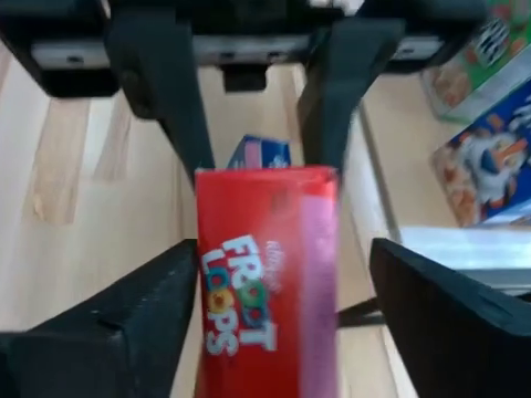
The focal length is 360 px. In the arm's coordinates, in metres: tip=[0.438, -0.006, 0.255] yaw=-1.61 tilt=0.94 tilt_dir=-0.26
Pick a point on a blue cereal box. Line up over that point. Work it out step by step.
Blue cereal box: at (530, 156)
Spot straight below the gripper: (292, 256)
Error right in the image ≈ 0.191 m
Error up in the image ≈ 0.108 m
Image right, in the arm's axes = (cos(yaw), sin(yaw)) = (cos(-1.61), sin(-1.61)) = (-0.039, -0.999)
Image up, in the arm's axes = (-sin(yaw), cos(yaw)) = (0.999, -0.039)
Move = error right · image right + error up · image up = 0.191 · (-0.039, -0.999) + 0.108 · (0.999, -0.039) = (0.100, -0.195) m
Goal = tip + move = (0.438, -0.006) + (0.100, -0.195) = (0.538, -0.201) m
Distance to move = √(0.100² + (-0.195)²) = 0.219 m
Already lined up (within 0.02 m)? 0.219 ≥ 0.02, so no
